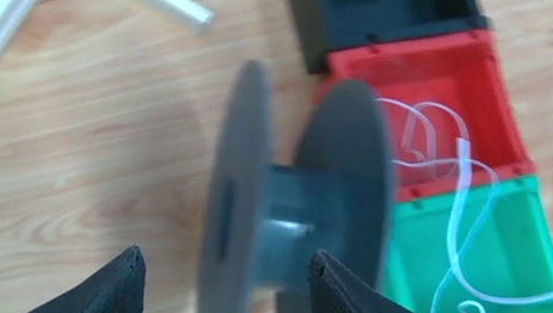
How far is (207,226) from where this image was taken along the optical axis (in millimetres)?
393

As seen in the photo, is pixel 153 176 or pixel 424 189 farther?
pixel 153 176

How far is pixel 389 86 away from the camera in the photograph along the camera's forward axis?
1.626ft

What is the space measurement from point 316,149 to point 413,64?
164mm

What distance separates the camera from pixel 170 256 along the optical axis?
412 millimetres

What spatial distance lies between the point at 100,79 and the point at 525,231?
38.3 centimetres

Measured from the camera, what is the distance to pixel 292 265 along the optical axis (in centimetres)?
30.1

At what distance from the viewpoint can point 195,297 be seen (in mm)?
409

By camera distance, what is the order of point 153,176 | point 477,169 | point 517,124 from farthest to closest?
point 517,124 → point 477,169 → point 153,176

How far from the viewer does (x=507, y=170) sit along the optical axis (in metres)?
0.42

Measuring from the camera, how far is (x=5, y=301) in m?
0.37

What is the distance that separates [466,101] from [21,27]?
399mm

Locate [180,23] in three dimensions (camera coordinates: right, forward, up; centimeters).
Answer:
(-8.5, 45.9, 11.6)

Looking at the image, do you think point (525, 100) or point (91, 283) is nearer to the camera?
point (91, 283)

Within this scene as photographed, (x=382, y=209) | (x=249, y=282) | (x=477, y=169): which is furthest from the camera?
(x=477, y=169)

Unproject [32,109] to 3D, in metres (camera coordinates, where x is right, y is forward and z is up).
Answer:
(-0.197, 0.408, 0.038)

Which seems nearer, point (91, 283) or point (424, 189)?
point (91, 283)

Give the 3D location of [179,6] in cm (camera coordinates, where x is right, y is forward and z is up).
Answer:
(-8.2, 43.8, 12.4)

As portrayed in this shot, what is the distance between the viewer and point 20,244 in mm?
382

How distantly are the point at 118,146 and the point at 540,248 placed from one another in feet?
1.18

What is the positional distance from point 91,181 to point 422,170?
289mm

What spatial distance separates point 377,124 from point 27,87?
28.9cm

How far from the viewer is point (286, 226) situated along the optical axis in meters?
0.30
